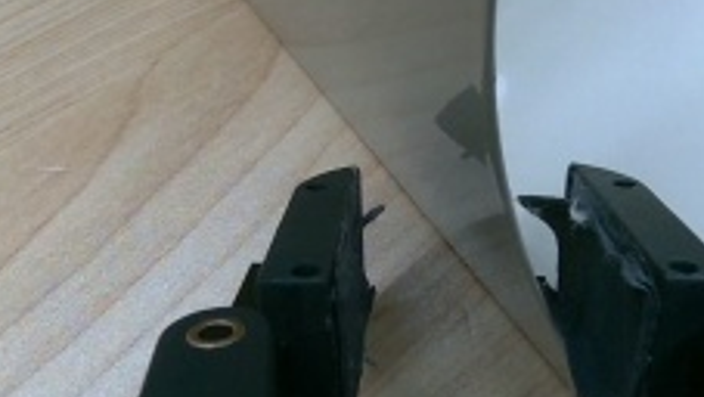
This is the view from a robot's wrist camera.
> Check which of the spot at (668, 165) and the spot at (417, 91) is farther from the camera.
spot at (668, 165)
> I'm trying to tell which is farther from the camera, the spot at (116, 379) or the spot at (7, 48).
spot at (7, 48)
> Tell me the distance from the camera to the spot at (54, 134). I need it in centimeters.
14.0
